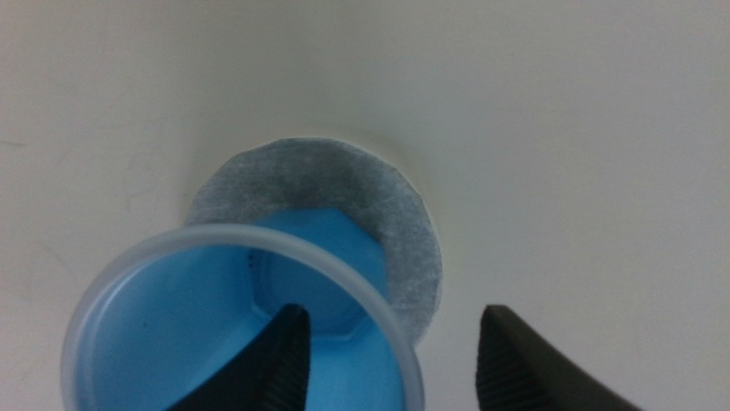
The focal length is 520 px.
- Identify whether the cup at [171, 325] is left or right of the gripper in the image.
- Left
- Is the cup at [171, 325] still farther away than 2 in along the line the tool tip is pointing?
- No
